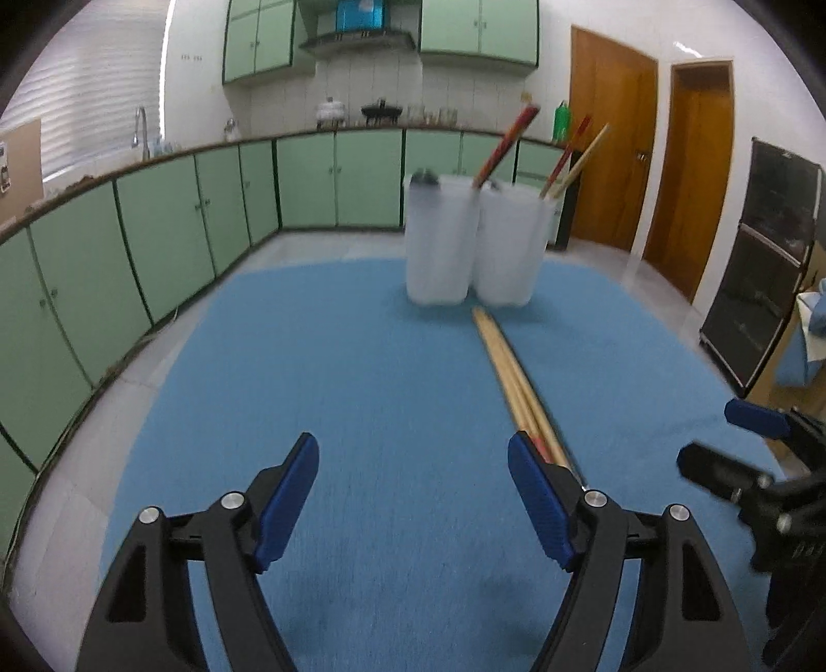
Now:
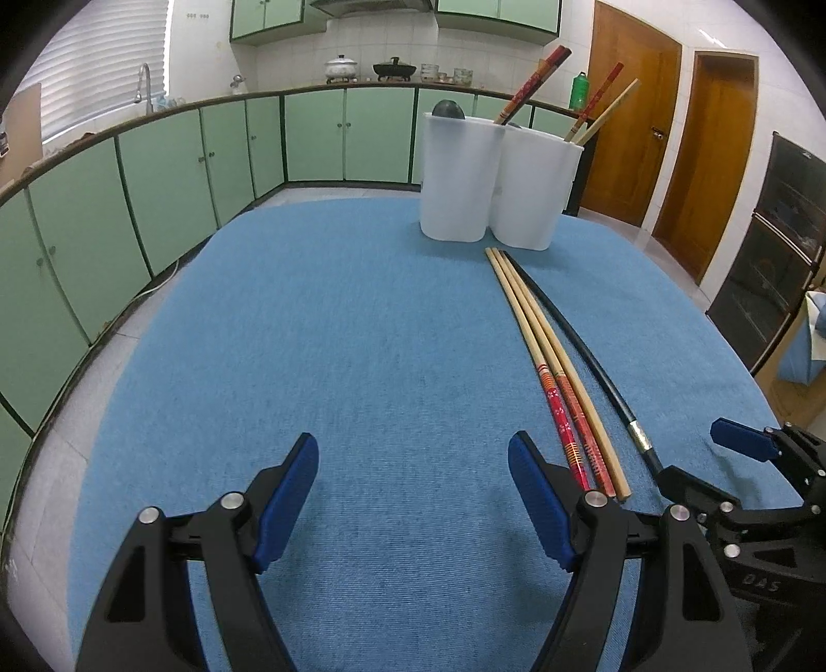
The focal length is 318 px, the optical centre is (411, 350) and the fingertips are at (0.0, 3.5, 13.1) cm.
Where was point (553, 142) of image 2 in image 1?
[528, 203]
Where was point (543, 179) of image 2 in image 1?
[521, 238]
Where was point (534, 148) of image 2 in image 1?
[510, 209]
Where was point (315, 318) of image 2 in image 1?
[310, 378]
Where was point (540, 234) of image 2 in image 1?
[521, 290]
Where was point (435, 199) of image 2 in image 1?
[419, 265]
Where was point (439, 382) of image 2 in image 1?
[424, 445]
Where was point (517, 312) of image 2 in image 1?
[499, 376]
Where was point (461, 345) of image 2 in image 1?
[446, 411]
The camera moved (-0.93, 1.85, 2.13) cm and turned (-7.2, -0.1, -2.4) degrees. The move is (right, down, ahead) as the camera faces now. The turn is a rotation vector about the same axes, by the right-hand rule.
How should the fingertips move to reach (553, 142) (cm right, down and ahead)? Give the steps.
Match in image 1: (528, 203)
Lens distortion: too large to triangulate
Depth ≈ 20.8 cm
Right of the camera ≈ 12.1 cm
Down from the camera ≈ -17.8 cm
From the fingertips = (right, down, depth) − fingertips = (12.1, -17.8, 20.8) − (0.0, 3.5, 13.1) = (12.1, -21.3, 7.7) cm
Between the fingers? no
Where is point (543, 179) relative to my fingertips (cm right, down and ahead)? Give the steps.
Match in image 1: (521, 238)
Lens distortion: too large to triangulate
Depth ≈ 23.7 cm
Right of the camera ≈ 11.8 cm
Down from the camera ≈ -15.4 cm
From the fingertips = (right, down, depth) − fingertips = (11.8, -15.4, 23.7) − (0.0, 3.5, 13.1) = (11.8, -18.9, 10.6) cm
Between the fingers? no
